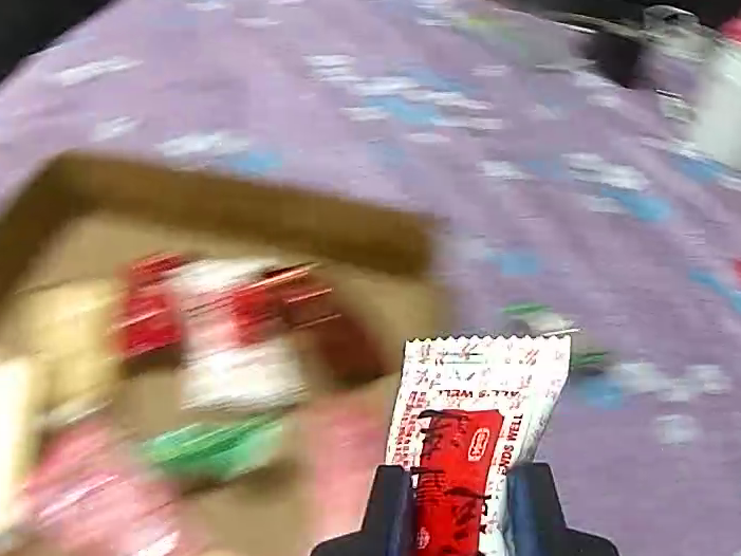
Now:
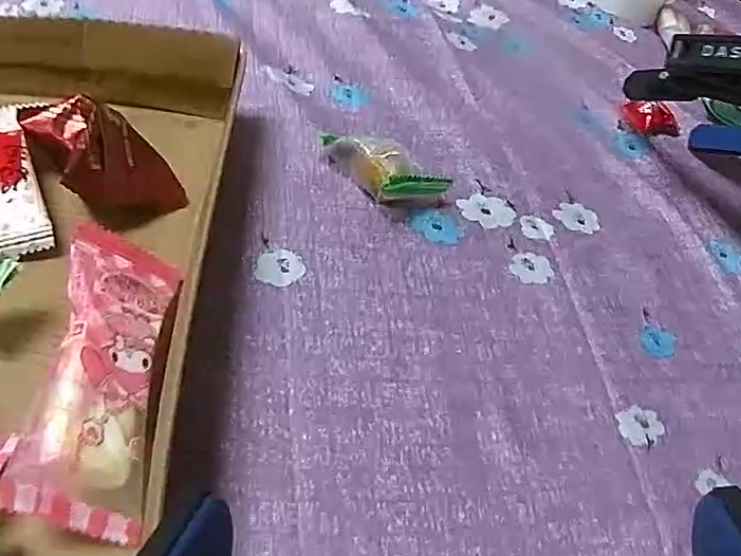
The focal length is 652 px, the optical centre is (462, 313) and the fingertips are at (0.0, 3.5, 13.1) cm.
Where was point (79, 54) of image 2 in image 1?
[279, 214]
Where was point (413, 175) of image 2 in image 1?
[586, 350]
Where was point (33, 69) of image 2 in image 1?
[230, 220]
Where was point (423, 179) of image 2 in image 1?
[593, 352]
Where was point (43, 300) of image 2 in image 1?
[286, 449]
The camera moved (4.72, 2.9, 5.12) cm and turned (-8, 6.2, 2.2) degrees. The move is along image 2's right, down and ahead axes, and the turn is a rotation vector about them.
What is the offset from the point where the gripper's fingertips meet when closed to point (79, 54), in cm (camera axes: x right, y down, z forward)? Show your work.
In image 1: (279, 214)
Lens distortion: too large to triangulate
Depth: about 23.2 cm
Right of the camera: about -16.7 cm
Down from the camera: about -11.3 cm
Offset = (right, down, depth) - fingertips = (-16.7, -11.3, 23.2) - (0.0, 3.5, 13.1) = (-16.7, -14.8, 10.1) cm
If I closed now, would that point be between the fingertips? no
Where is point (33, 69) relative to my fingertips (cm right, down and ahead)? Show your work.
In image 1: (230, 220)
Lens distortion: too large to triangulate
Depth: about 23.1 cm
Right of the camera: about -19.3 cm
Down from the camera: about -11.0 cm
Offset = (right, down, depth) - fingertips = (-19.3, -11.0, 23.1) - (0.0, 3.5, 13.1) = (-19.3, -14.5, 10.0) cm
If I closed now, would that point be between the fingertips? no
